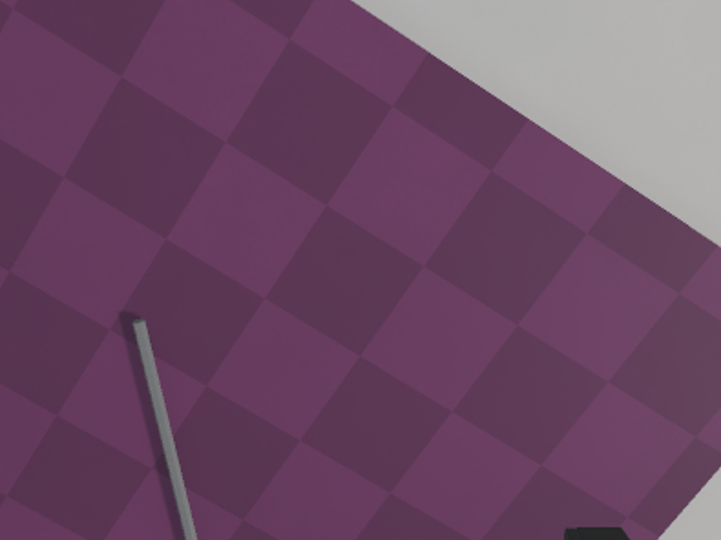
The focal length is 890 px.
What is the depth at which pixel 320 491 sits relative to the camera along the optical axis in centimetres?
22.6

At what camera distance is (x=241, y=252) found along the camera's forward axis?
0.21m

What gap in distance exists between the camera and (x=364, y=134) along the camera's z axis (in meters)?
0.20

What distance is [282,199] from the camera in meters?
0.20

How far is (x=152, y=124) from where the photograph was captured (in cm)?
19.6

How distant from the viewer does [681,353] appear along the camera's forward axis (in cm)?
21.7

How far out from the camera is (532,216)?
206mm

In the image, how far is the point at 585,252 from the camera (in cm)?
20.9
